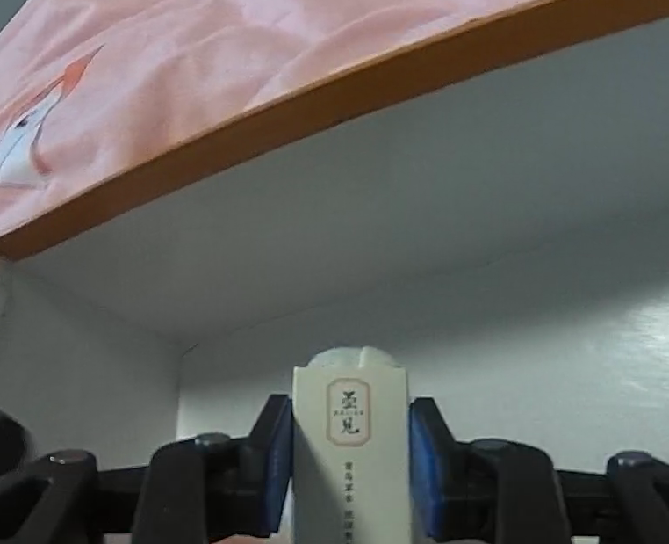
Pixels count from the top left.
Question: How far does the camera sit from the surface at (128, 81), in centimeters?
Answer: 37.2 cm

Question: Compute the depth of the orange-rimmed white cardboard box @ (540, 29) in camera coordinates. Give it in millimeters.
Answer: 133 mm

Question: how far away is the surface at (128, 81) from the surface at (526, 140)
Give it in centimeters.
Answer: 28.1 cm

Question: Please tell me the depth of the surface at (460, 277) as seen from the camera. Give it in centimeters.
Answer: 23.7 cm

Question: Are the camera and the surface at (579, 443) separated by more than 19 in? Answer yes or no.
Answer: no

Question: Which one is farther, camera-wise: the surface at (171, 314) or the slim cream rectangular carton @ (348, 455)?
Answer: the surface at (171, 314)

